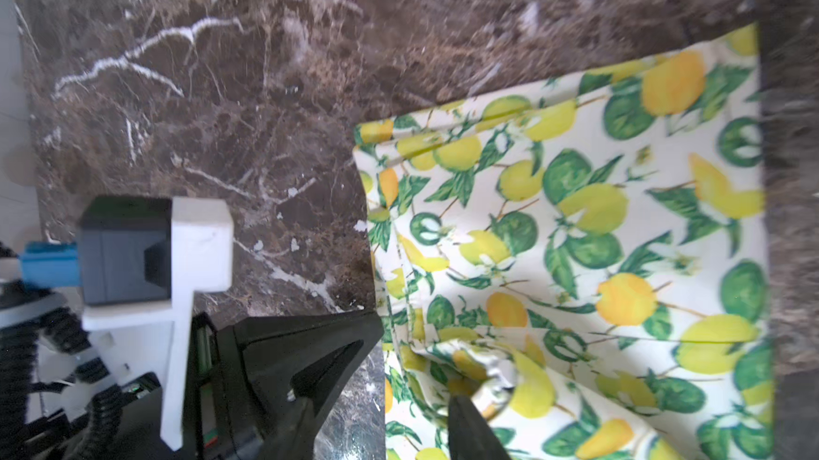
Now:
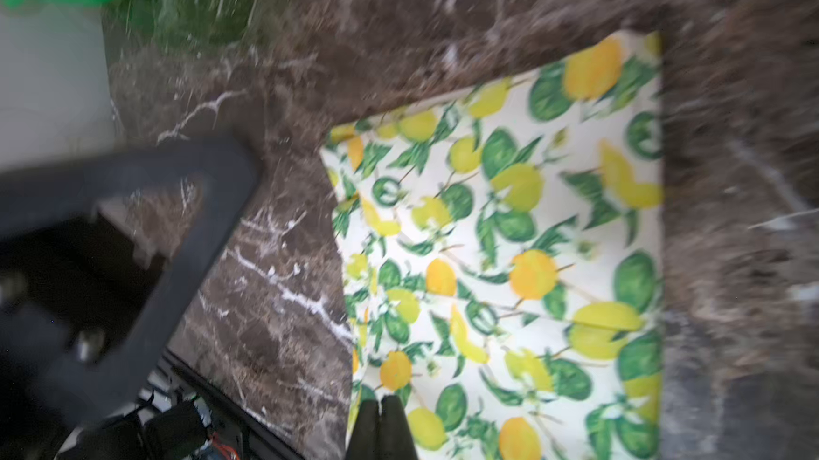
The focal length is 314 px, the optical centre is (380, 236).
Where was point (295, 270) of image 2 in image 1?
[293, 246]
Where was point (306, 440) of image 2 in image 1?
hidden
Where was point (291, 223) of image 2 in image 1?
[292, 190]
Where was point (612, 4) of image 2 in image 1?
out of view
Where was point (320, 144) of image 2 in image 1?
[343, 100]
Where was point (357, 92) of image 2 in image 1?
[401, 43]
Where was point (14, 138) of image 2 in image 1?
out of view
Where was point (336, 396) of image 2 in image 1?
hidden
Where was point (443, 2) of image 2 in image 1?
out of view
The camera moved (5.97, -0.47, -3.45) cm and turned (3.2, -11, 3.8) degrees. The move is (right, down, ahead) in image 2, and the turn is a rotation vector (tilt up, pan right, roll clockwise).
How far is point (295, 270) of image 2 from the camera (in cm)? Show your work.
Same point in image 1: (293, 246)
Lens distortion: small
With the camera's turn undone = (293, 246) rotated by (-3.2, 11, -3.8) degrees = (357, 267)
Shift in x = 357 - 295 = 62 px
Pixels from centre = 357 - 380 = -23 px
Depth = (focal length × move right - pixels from centre × move ahead) / shift = (314 × 5.97 - (-23) × (-3.45)) / 62 = (1874.58 - 79.35) / 62 = 1795.23 / 62 = 29.0 cm
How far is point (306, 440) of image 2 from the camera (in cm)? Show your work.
Same point in image 1: hidden, so can't triangulate
Estimated depth ≈ 32.1 cm
